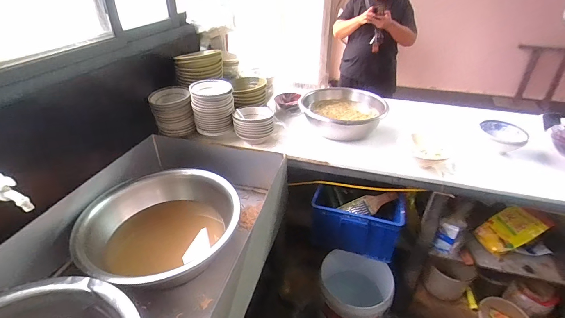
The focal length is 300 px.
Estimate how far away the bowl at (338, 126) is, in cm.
138.1
